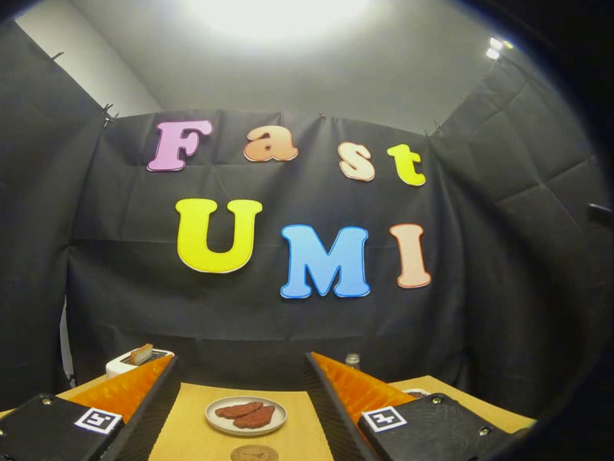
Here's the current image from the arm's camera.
Is it more than 30 centimeters from the camera to the white toaster at 119,366? -> yes
what depth is the spot at pixel 254,388 at
Answer in centimeters. -> 69.9
Between the spot at pixel 380,357 and the spot at pixel 188,120, which is at greater depth? -> spot at pixel 188,120
From the camera's point of view, which is nearer: the spot at pixel 205,306 or the spot at pixel 336,304? -> spot at pixel 205,306
which is nearer, the spot at pixel 381,219 or the spot at pixel 375,310 -> spot at pixel 375,310
Can you measure the white toaster at 119,366 to the spot at pixel 336,304, in centimeters? -> 72.2
